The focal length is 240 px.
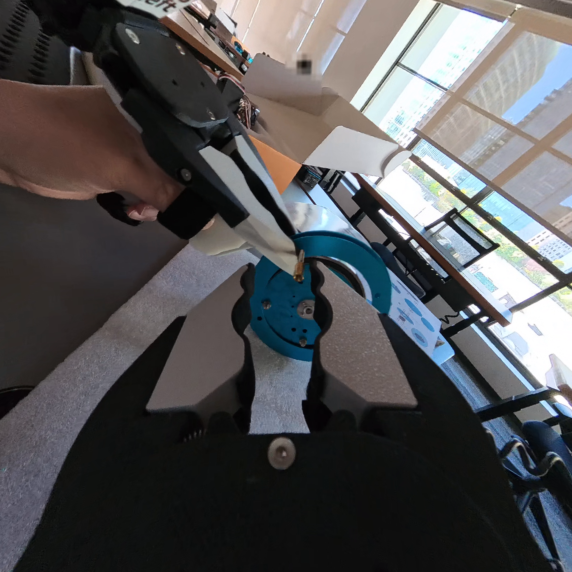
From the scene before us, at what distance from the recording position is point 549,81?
96.47 inches

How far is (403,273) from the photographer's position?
1.758m

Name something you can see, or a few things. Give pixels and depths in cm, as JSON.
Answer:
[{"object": "standoff", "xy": [298, 272], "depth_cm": 15.4}, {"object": "disc", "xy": [278, 312], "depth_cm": 20.6}, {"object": "open cardboard box", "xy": [309, 108], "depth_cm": 71.3}]

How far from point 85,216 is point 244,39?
6911mm

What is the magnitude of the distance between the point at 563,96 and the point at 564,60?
1.148 ft

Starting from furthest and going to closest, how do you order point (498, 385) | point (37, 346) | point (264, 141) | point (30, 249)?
point (498, 385) > point (264, 141) > point (30, 249) > point (37, 346)

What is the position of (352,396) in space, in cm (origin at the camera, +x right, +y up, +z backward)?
(1.8, -3.0, -6.5)

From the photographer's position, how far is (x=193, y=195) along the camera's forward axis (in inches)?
5.35

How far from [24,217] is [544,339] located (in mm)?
3750

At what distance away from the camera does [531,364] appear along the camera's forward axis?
2568 mm

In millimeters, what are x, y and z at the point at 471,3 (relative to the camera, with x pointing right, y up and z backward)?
(2189, 3344, -2837)

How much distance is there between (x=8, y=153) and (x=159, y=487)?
0.181 meters

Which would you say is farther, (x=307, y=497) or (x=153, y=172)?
(x=153, y=172)

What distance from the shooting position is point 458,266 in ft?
4.607

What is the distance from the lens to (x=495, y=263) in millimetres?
2765

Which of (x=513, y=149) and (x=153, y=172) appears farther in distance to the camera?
(x=513, y=149)

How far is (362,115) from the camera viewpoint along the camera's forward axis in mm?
681

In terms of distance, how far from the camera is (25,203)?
17.7cm
